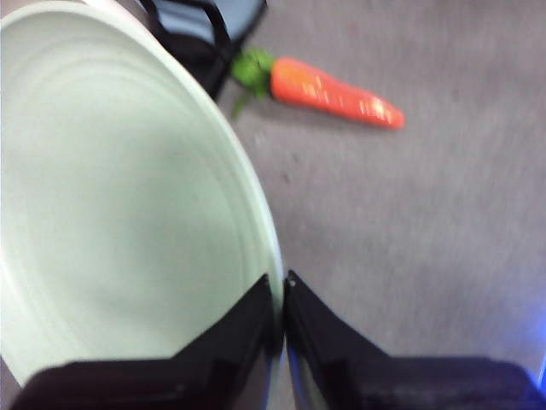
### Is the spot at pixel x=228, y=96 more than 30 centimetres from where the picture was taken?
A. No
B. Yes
B

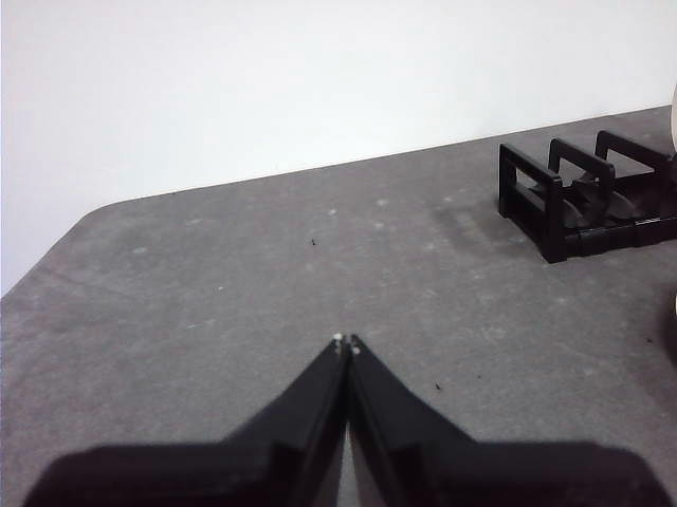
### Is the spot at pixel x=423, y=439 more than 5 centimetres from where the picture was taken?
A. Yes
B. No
A

